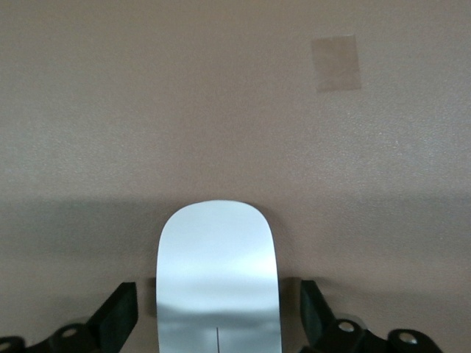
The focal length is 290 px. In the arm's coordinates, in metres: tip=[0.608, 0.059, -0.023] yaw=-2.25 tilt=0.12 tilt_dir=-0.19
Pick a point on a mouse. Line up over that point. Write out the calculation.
Mouse: at (218, 276)
Going straight down, the gripper lands at: (219, 287)
Offset right in the picture ≈ 0.003 m
Offset up in the picture ≈ 0.015 m
Picture right, in the arm's axes = (cos(yaw), sin(yaw)) = (cos(-2.25), sin(-2.25)) = (-0.628, -0.778)
Picture up, in the arm's axes = (-sin(yaw), cos(yaw)) = (0.778, -0.628)
Move = offset right × picture right + offset up × picture up = 0.003 × (-0.628, -0.778) + 0.015 × (0.778, -0.628) = (0.010, -0.012) m
Target = tip + move = (0.608, 0.059) + (0.010, -0.012) = (0.618, 0.047) m
Distance to move = √(0.010² + (-0.012)²) = 0.016 m
Already lined up (within 0.02 m)? 0.016 < 0.02, so yes
